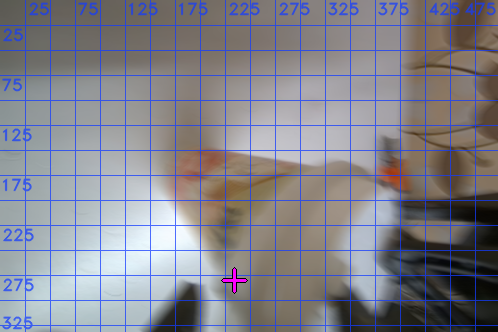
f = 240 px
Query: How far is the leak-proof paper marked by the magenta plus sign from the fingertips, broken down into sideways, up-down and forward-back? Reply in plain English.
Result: Move the gripper 0.5 inches to the left, 0.3 inches up and 0.0 inches back.
